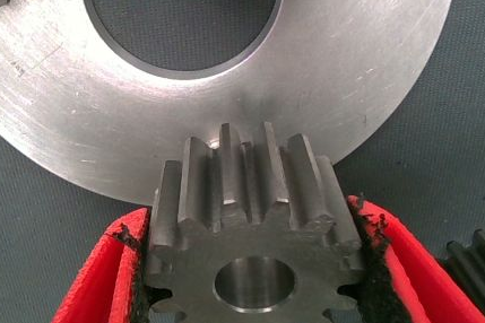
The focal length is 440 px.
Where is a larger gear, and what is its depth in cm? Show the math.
Position in the image: (254, 243)
Opposite edges: (150, 234), (357, 234)
Span in pixels = 357 - 150 = 207 px
Actual span ≈ 3.7 cm
Distance from the camera = focal length × actual span / span in pixels = 440 × 3.7 / 207 = 7.9 cm
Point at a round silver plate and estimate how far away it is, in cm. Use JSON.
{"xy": [345, 45], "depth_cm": 11.4}
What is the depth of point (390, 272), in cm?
7.0
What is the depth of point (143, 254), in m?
0.079
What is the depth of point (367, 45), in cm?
11.4
